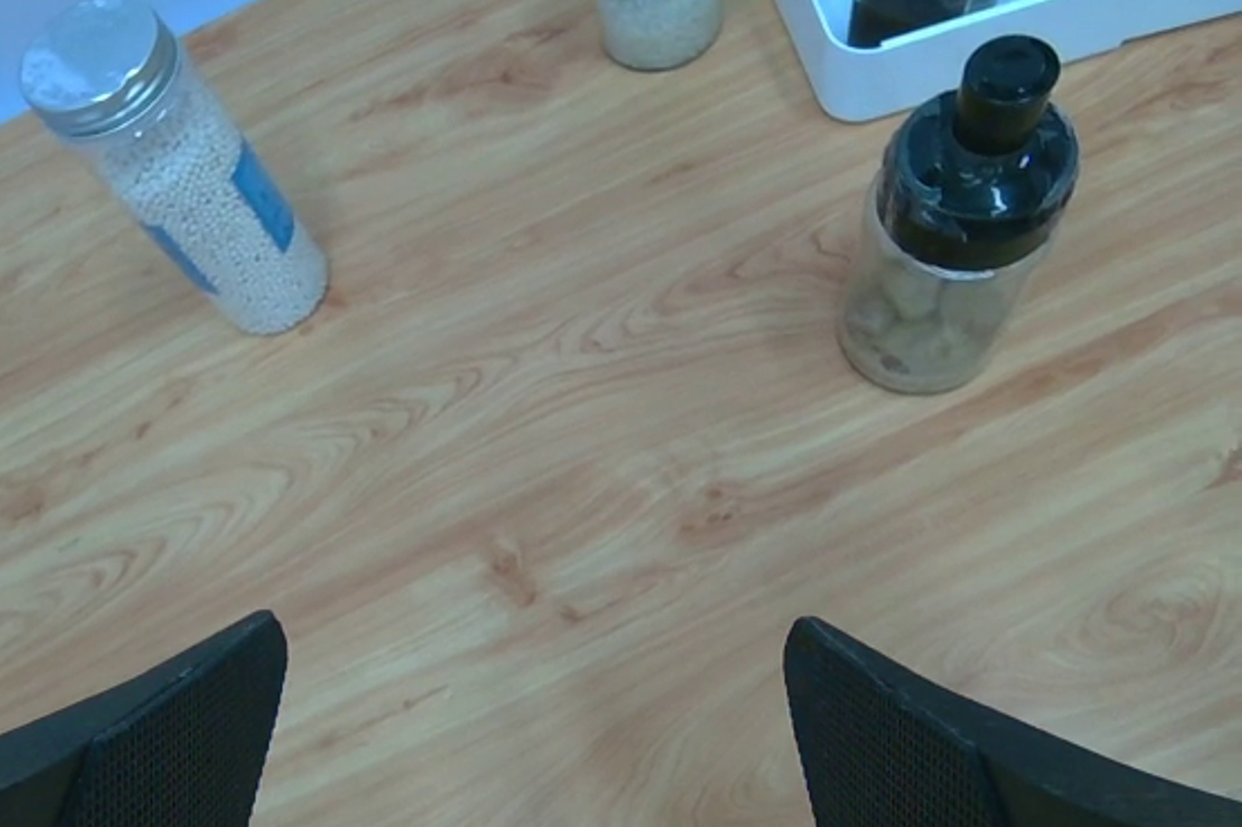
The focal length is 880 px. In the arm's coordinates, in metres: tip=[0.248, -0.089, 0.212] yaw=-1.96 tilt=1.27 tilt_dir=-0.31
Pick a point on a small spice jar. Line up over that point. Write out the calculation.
Small spice jar: pixel (662, 21)
Going straight down, the gripper lands at: (652, 776)
Offset right in the picture ~ 0.023 m
Offset up in the picture ~ 0.355 m
Picture right, in the arm's axes = (cos(yaw), sin(yaw)) = (cos(-1.96), sin(-1.96)) = (-0.379, -0.925)
Picture up, in the arm's axes = (-sin(yaw), cos(yaw)) = (0.925, -0.379)
Move = offset right * picture right + offset up * picture up = 0.023 * (-0.379, -0.925) + 0.355 * (0.925, -0.379) = (0.320, -0.156) m
New position = tip + move = (0.248, -0.089) + (0.320, -0.156) = (0.568, -0.245) m
Length of the move = sqrt(0.320**2 + (-0.156)**2) = 0.356 m
Lined up before moving (within 0.02 m)? 0.356 >= 0.02, so no
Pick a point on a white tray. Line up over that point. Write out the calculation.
White tray: pixel (1086, 14)
Going straight down, the gripper lands at: (652, 776)
Offset right in the picture ~ 0.206 m
Offset up in the picture ~ 0.316 m
Picture right, in the arm's axes = (cos(yaw), sin(yaw)) = (cos(-1.96), sin(-1.96)) = (-0.379, -0.925)
Picture up, in the arm's axes = (-sin(yaw), cos(yaw)) = (0.925, -0.379)
Move = offset right * picture right + offset up * picture up = 0.206 * (-0.379, -0.925) + 0.316 * (0.925, -0.379) = (0.214, -0.310) m
New position = tip + move = (0.248, -0.089) + (0.214, -0.310) = (0.462, -0.399) m
Length of the move = sqrt(0.214**2 + (-0.310)**2) = 0.377 m
Lined up before moving (within 0.02 m)? 0.377 >= 0.02, so no
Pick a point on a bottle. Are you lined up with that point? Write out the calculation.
Bottle: pixel (969, 193)
Going straight down, the gripper lands at: (652, 776)
Offset right in the picture ~ 0.115 m
Offset up in the picture ~ 0.159 m
Picture right, in the arm's axes = (cos(yaw), sin(yaw)) = (cos(-1.96), sin(-1.96)) = (-0.379, -0.925)
Picture up, in the arm's axes = (-sin(yaw), cos(yaw)) = (0.925, -0.379)
Move = offset right * picture right + offset up * picture up = 0.115 * (-0.379, -0.925) + 0.159 * (0.925, -0.379) = (0.103, -0.167) m
New position = tip + move = (0.248, -0.089) + (0.103, -0.167) = (0.351, -0.256) m
Length of the move = sqrt(0.103**2 + (-0.167)**2) = 0.196 m
Lined up (within 0.02 m)? 0.196 >= 0.02, so no
